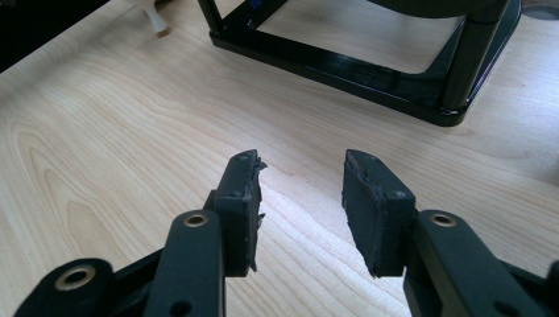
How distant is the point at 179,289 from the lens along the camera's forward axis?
0.05 metres

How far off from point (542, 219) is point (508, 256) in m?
0.03

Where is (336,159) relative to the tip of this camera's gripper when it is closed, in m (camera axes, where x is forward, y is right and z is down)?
(0.097, 0.034, -0.006)

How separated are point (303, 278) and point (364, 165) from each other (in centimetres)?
10.8

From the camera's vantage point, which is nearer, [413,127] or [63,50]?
[413,127]

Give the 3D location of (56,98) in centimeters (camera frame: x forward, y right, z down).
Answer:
(34.4, -27.0, -7.2)

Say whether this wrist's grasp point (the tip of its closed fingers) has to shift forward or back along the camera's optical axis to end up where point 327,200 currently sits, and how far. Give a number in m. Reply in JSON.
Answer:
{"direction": "forward", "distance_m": 0.081}

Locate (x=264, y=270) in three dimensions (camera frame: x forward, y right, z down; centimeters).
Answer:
(17.8, -0.9, 6.9)

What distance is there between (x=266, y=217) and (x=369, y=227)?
12.3cm

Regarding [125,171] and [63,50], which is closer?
[125,171]

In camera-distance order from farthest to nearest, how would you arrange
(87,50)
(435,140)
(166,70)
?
(87,50) > (166,70) > (435,140)

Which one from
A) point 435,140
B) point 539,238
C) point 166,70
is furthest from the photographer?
point 166,70

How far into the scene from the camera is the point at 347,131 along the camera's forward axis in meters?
0.22

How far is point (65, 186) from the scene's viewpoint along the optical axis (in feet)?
0.85

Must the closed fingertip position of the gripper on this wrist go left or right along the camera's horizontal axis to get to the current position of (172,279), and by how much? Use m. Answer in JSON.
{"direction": "left", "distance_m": 0.029}

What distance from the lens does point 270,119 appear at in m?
0.24

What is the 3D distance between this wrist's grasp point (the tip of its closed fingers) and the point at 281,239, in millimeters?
87

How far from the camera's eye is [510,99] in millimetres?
204

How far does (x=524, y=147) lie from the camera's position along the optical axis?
183 millimetres

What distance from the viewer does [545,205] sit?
0.16 m

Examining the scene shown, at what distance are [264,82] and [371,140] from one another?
119mm

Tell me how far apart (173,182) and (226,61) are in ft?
0.48

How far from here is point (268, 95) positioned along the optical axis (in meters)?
0.26

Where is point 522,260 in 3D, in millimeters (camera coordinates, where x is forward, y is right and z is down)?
(150, 129, 54)

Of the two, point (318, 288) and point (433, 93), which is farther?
point (433, 93)

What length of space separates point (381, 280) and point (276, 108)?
0.511ft

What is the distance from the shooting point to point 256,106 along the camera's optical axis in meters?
0.26
